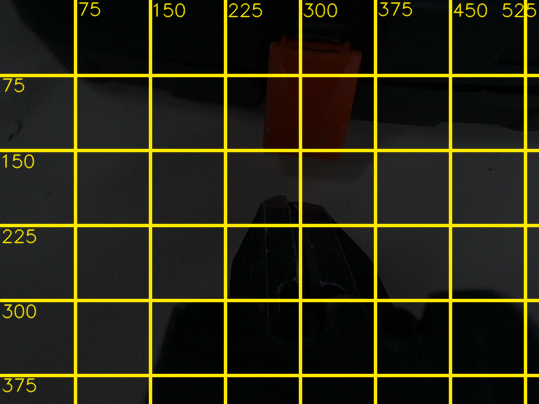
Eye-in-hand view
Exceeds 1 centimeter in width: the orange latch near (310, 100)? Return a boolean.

true

